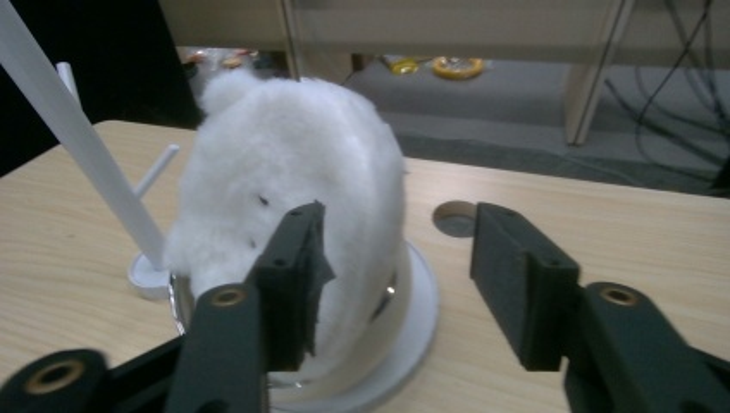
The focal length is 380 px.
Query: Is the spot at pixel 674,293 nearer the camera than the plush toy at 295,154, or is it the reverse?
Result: The plush toy at 295,154 is nearer the lens.
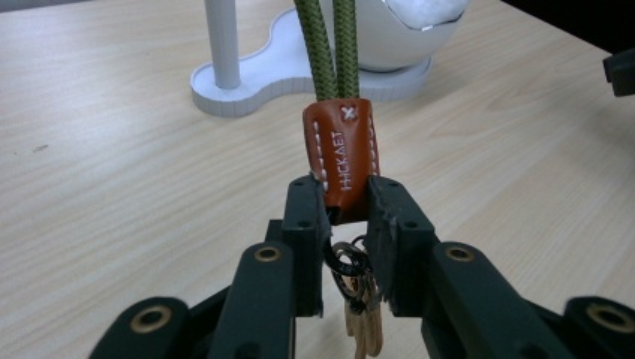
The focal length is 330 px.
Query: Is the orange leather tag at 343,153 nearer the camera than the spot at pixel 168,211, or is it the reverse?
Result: The orange leather tag at 343,153 is nearer the lens.
